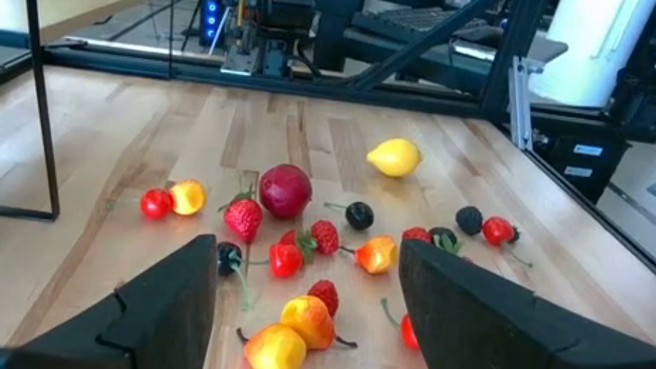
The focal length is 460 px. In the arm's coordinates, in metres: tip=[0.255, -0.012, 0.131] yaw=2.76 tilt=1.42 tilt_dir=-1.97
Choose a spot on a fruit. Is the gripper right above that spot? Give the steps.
Fruit: pixel (286, 188)
Spot straight below the gripper: below the image
Error right in the image ~ 0.020 m
Error up in the image ~ 0.262 m
Image right, in the arm's axes = (cos(yaw), sin(yaw)) = (cos(2.76), sin(2.76)) = (-0.928, 0.372)
Image up, in the arm's axes = (-sin(yaw), cos(yaw)) = (-0.372, -0.928)
Move = error right * image right + error up * image up = 0.020 * (-0.928, 0.372) + 0.262 * (-0.372, -0.928) = (-0.116, -0.236) m
New position = tip + move = (0.255, -0.012) + (-0.116, -0.236) = (0.139, -0.248) m
Length of the move = sqrt((-0.116)**2 + (-0.236)**2) = 0.263 m
Lined up (within 0.02 m)? 0.263 >= 0.02, so no
